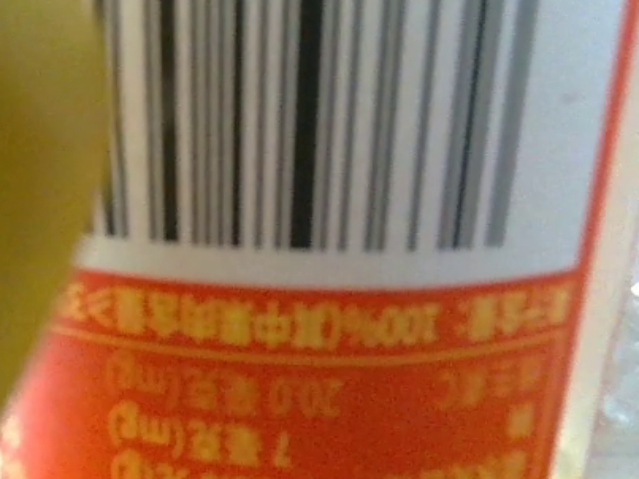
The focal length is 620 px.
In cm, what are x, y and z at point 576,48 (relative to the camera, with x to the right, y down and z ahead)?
(1.8, -1.4, 4.8)

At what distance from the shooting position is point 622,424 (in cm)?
32.5

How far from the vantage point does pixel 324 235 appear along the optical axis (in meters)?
0.045

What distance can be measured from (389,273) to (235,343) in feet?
0.040

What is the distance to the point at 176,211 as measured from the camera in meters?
0.044

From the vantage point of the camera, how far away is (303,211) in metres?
0.044

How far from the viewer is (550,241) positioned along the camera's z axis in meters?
0.050

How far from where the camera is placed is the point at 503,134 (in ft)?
0.154

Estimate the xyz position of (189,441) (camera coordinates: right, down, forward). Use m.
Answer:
(-0.010, 0.015, 0.046)

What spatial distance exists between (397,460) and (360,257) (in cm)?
1.6

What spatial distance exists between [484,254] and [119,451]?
0.032 meters

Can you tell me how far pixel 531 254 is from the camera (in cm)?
4.9

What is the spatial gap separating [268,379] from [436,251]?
0.051 feet

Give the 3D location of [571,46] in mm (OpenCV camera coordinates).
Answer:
(18, -14, 47)

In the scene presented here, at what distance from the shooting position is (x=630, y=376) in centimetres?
33.8

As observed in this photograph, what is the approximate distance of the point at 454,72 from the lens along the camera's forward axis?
0.147ft
